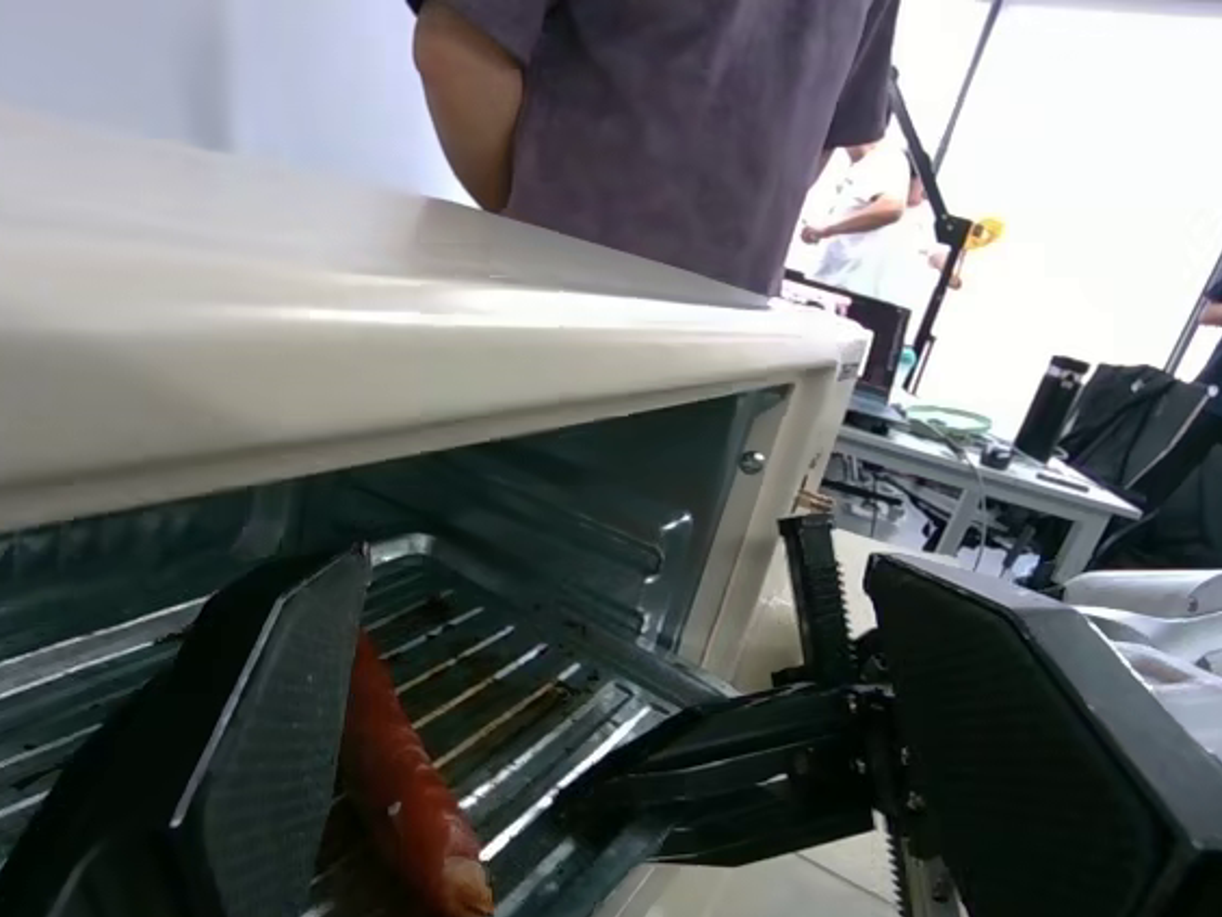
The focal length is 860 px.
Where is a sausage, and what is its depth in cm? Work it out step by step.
Pixel: (421, 833)
Opposite edges: (360, 811), (437, 771)
Apparent size = √((437 − 360)² + (811 − 771)²) = 87 px
Real size ≈ 2.1 cm
Distance = focal length × real size ÷ apparent size = 860 × 2.1 ÷ 87 = 20.8 cm
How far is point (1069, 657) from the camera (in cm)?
7.1
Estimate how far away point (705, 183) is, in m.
0.82
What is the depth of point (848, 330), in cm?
30.1
